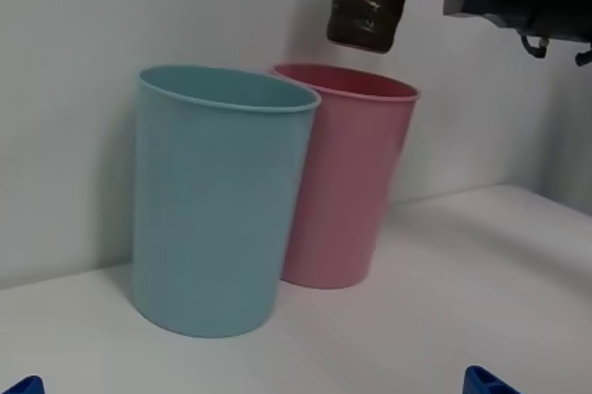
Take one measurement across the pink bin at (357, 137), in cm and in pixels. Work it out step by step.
Real size ≈ 24.5 cm
Opposite edges: (346, 68), (346, 286)
Apparent size = 286 - 68 = 218 px
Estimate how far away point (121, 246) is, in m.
0.598
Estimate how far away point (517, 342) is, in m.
0.543
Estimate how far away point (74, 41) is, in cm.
49.2
